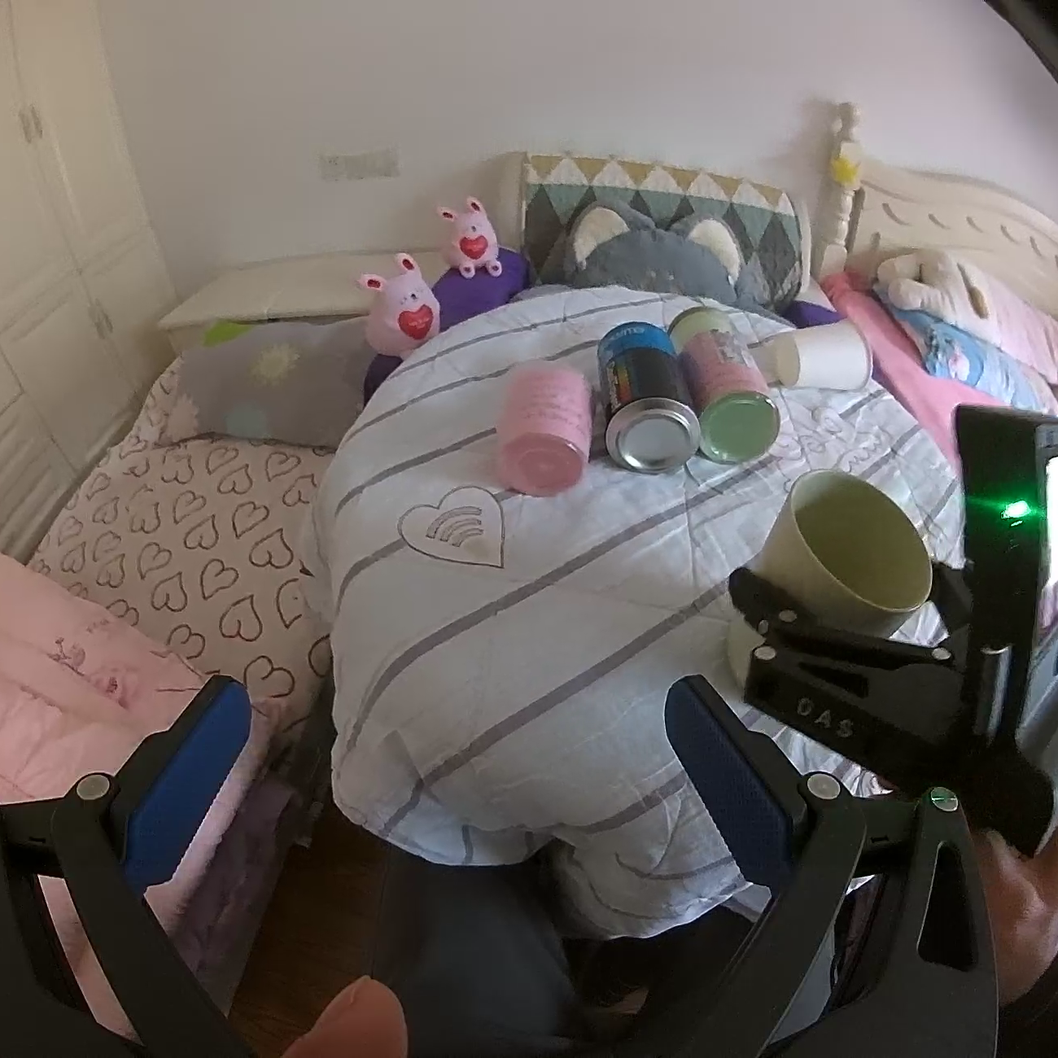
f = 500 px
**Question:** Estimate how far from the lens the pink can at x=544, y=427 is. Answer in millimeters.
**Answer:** 282 millimeters.

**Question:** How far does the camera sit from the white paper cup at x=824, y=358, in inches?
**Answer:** 13.4 inches.

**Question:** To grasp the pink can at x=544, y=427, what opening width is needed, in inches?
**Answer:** 2.2 inches.

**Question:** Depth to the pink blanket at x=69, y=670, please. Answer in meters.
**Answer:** 0.507 meters.

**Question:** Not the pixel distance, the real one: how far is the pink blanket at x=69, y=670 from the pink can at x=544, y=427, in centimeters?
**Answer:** 65.4 centimeters.

